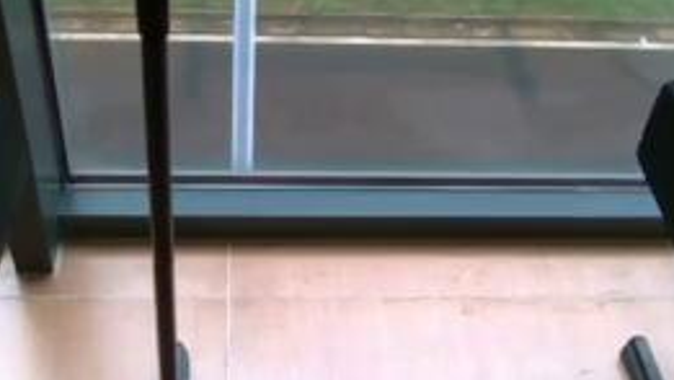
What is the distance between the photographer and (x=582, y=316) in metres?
1.45

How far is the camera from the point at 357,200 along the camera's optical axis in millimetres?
1500

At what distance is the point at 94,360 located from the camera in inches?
49.80

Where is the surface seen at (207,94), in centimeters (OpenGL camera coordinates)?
(-21.2, 15.8, -136.8)

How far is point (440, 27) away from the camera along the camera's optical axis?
1.33m

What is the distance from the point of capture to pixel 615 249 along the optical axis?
156.9 centimetres

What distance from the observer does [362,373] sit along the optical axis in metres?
1.31

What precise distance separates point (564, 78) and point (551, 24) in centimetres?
12.0

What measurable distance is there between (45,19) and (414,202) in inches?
27.43

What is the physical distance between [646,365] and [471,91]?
514mm

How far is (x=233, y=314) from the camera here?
1.36 meters

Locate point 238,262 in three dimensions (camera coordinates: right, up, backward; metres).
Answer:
(-0.168, -0.120, -1.434)

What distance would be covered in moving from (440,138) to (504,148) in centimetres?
12.6

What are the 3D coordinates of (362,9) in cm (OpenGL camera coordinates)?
(3.8, 28.0, -129.2)

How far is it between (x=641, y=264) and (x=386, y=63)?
60.1 centimetres

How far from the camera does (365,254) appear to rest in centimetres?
148.4

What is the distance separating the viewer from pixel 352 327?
1373 mm

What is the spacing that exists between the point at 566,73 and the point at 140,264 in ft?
2.56
